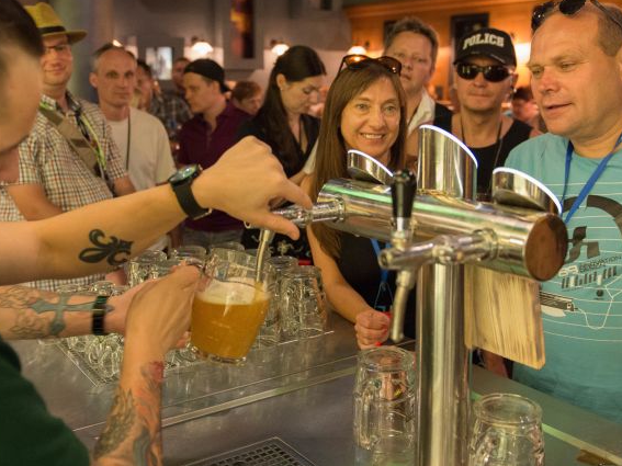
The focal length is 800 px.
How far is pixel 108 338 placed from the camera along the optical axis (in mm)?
1626

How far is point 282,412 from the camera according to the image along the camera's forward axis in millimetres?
1424

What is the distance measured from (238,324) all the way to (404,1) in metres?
14.5

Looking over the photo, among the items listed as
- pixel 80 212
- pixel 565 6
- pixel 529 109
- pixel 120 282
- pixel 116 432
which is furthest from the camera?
pixel 529 109

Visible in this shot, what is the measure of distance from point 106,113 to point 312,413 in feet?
11.0

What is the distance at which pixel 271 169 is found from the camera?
1.38m

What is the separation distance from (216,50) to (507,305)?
42.9 ft

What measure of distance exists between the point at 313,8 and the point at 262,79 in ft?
6.49

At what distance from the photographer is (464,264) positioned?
109 centimetres

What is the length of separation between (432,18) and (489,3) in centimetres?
132

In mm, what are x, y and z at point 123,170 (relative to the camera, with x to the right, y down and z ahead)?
(-860, -287, 3654)

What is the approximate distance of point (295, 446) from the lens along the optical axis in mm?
1301

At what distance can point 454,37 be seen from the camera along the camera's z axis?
1431 centimetres

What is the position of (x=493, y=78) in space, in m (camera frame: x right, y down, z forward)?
(0.71, -0.60, 3.09)

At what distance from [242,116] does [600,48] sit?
10.5 ft

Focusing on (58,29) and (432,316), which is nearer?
(432,316)

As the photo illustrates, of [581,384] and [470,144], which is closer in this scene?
[581,384]

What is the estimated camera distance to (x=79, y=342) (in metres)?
1.72

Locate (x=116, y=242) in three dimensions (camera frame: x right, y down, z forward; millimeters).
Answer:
(-361, 18, 1485)

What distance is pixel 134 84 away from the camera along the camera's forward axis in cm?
442

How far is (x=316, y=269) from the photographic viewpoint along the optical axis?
1863 mm

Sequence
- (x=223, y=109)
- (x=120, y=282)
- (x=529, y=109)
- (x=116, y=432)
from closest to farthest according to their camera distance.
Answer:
(x=116, y=432) → (x=120, y=282) → (x=223, y=109) → (x=529, y=109)

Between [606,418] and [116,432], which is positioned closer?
[116,432]
